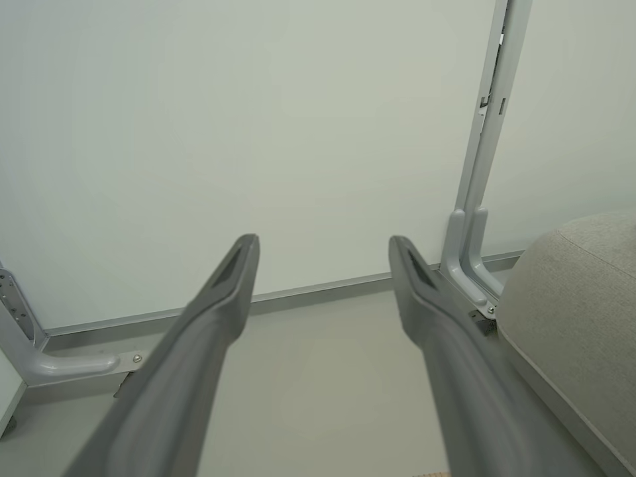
- depth of point [296, 283]: 30 inches
- point [515, 122] ↔ point [296, 283] distance: 23 inches
- point [174, 260]/point [161, 71] farther from lens: Point [174, 260]
- which farther point [293, 282] vs point [193, 250]: Point [293, 282]
